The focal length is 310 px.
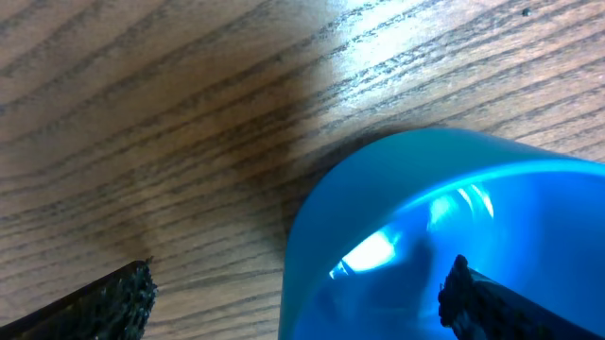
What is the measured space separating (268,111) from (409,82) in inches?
1.63

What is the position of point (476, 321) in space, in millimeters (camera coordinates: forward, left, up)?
(82, -46, -40)

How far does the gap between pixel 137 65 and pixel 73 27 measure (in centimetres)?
1.7

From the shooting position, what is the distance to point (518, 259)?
0.096 metres

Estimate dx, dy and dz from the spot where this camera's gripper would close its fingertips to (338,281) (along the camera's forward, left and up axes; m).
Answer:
(0.011, -0.013, -0.005)

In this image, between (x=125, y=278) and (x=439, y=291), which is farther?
(x=439, y=291)

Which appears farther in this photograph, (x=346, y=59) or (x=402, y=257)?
(x=402, y=257)

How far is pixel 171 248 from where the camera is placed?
0.102 meters

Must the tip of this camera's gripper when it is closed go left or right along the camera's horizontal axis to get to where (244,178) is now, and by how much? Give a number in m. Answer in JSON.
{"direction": "left", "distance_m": 0.017}

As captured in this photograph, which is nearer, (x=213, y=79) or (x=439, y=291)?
(x=213, y=79)

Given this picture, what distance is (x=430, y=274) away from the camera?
10.8cm

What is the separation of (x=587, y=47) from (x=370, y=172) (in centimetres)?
7.9

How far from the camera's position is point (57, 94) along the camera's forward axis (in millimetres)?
84

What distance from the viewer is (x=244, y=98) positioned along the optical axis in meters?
0.087

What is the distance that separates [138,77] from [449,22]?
8.6 cm

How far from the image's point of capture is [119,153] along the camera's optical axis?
3.54 inches

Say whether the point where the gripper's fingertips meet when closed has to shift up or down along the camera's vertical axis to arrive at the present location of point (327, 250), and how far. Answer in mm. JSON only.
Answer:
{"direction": "up", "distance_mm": 20}

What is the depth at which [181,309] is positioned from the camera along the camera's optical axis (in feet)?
0.363

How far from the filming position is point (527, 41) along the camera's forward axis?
86 millimetres

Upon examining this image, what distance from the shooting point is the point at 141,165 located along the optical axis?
0.301ft

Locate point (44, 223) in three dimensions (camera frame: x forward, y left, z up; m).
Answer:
(0.096, 0.082, -0.017)

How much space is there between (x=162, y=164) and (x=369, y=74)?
66 mm

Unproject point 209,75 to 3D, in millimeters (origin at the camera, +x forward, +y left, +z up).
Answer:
(84, 26, 26)

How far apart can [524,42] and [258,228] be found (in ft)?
0.315

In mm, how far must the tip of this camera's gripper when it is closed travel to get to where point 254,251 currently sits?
19
